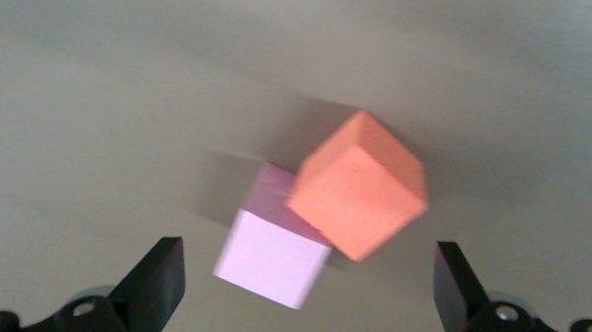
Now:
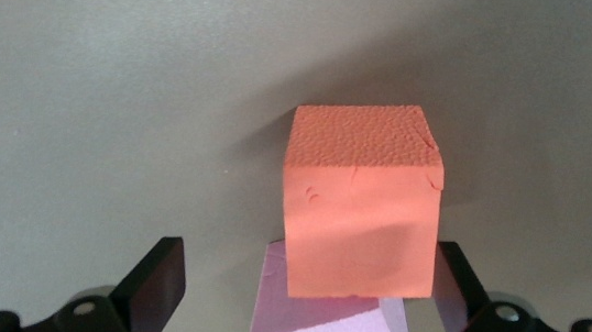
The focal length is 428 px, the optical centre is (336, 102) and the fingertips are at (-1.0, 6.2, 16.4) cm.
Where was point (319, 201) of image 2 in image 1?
[356, 174]
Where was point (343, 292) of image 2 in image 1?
[317, 226]
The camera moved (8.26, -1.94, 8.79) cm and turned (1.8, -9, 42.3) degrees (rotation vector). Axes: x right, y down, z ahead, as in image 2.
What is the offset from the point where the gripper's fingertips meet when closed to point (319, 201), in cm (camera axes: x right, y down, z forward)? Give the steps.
Same point in image 1: (356, 174)
Lens distortion: small
Corrected for the turn = (356, 174) rotated by (-1.8, 9, -42.3) degrees = (469, 131)
Disparity in x = 469 - 319 = 150 px
Pixels from centre = 469 - 336 = 133 px
Depth = (focal length * move right - pixels from centre * move ahead) / disparity = (428 * 8.26 - 133 * 8.79) / 150 = (3535.28 - 1169.07) / 150 = 2366.21 / 150 = 15.8 cm
Right of the camera = (x - centre x) * depth / focal length = (319 - 336) * 15.8 / 428 = -0.6 cm
Down from the camera = (y - centre y) * depth / focal length = (201 - 102) * 15.8 / 428 = 3.7 cm
From the fingertips = (right, down, depth) - fingertips = (-0.6, 3.7, 15.8) - (-1.0, 6.2, 16.4) = (0.4, -2.5, -0.6) cm
Is that point where the fingertips would close? no
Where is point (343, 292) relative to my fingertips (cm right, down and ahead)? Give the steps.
Same point in image 1: (317, 226)
Lens distortion: small
Corrected for the turn = (317, 226) rotated by (-1.8, 9, -42.3) degrees = (475, 198)
Disparity in x = 475 - 343 = 132 px
Pixels from centre = 475 - 336 = 139 px
Depth = (focal length * move right - pixels from centre * move ahead) / disparity = (428 * 8.26 - 139 * 8.79) / 132 = (3535.28 - 1221.81) / 132 = 2313.47 / 132 = 17.5 cm
Right of the camera = (x - centre x) * depth / focal length = (343 - 336) * 17.5 / 428 = 0.3 cm
Down from the camera = (y - centre y) * depth / focal length = (292 - 102) * 17.5 / 428 = 7.8 cm
From the fingertips = (right, down, depth) - fingertips = (0.3, 7.8, 17.5) - (-1.0, 6.2, 16.4) = (1.3, 1.6, 1.1) cm
Is that point where the fingertips would close? maybe
